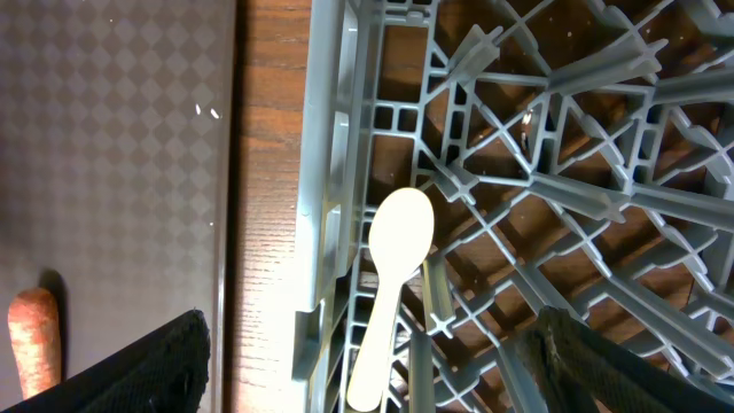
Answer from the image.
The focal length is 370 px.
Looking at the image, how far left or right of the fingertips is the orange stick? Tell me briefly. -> Something like 0.229 m left.
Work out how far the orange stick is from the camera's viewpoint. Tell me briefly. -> 0.256 m, roughly.
